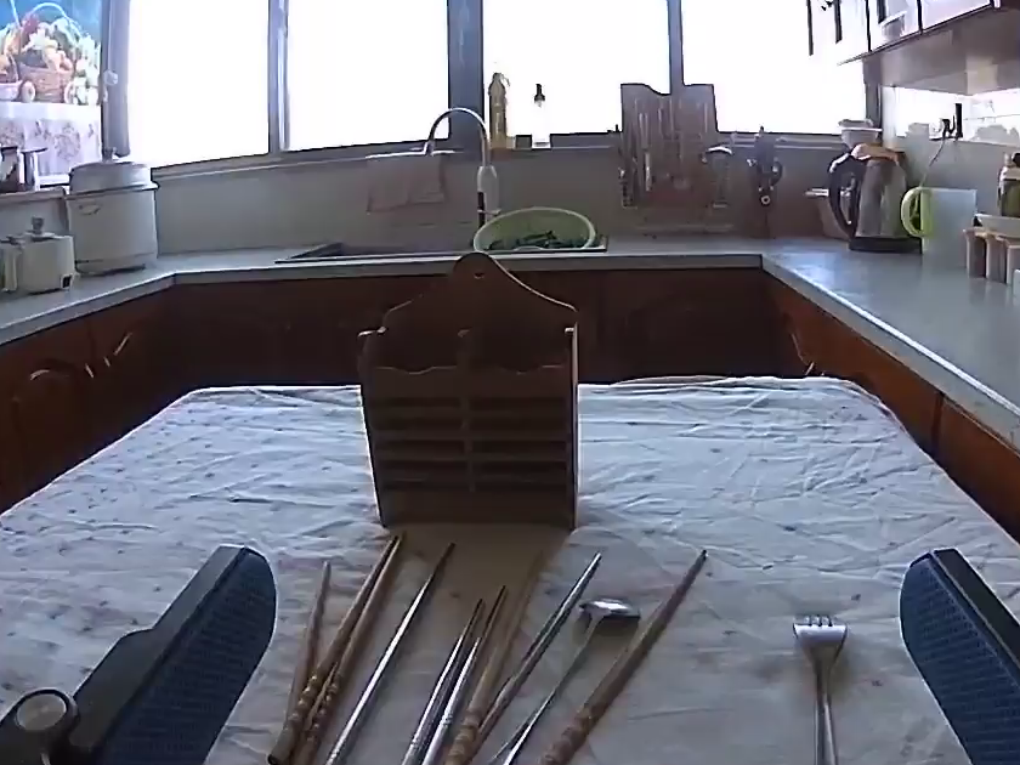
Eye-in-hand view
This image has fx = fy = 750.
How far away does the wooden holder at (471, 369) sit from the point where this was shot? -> Around 19 inches.
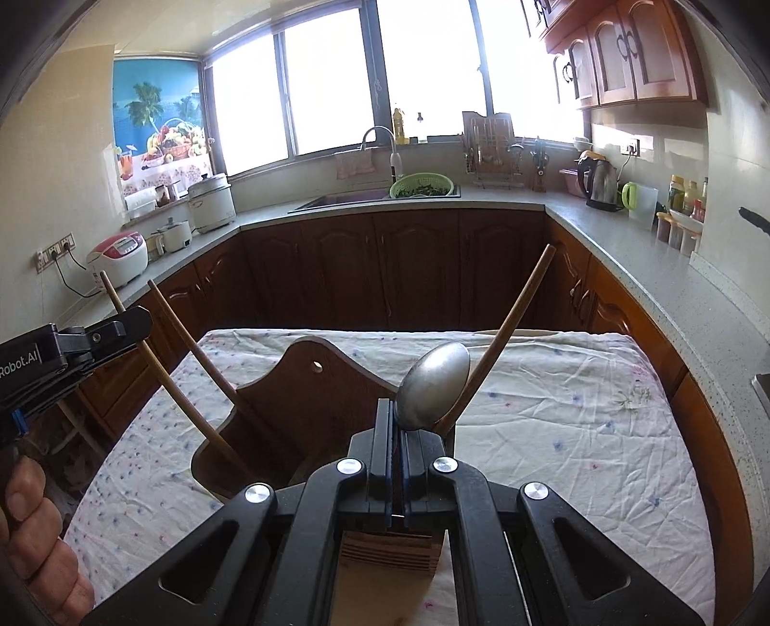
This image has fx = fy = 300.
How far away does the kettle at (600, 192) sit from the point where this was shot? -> Around 36 inches.
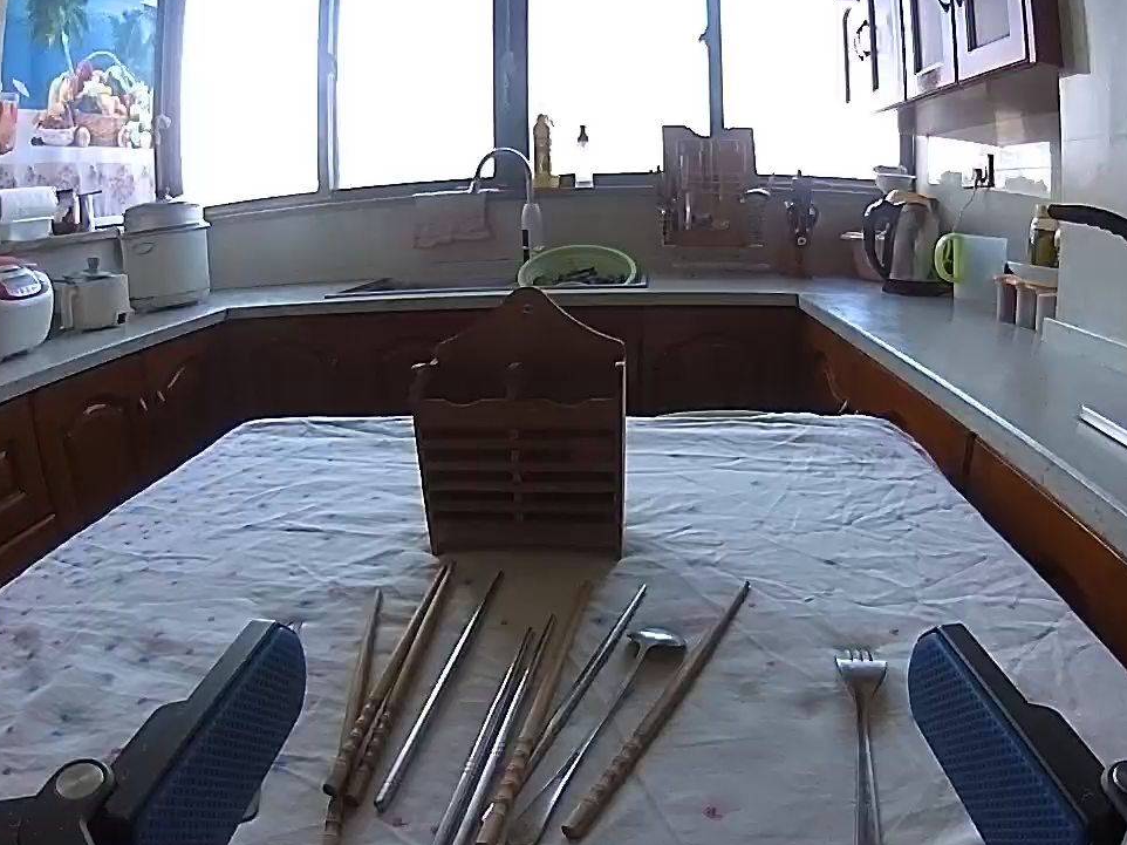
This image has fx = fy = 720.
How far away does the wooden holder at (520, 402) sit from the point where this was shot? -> Around 19 inches.
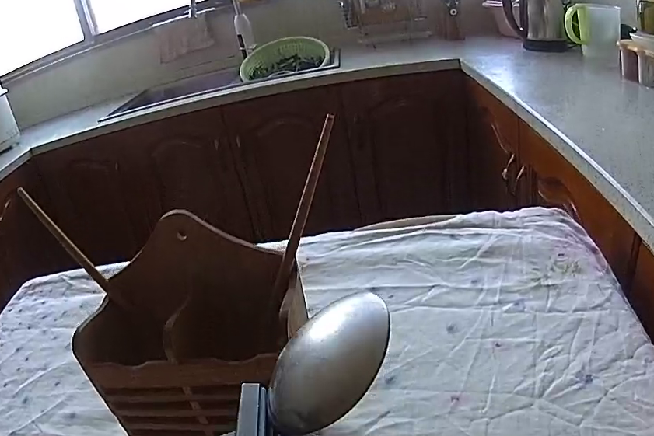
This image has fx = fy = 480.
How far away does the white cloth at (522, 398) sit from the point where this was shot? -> Around 13 inches.
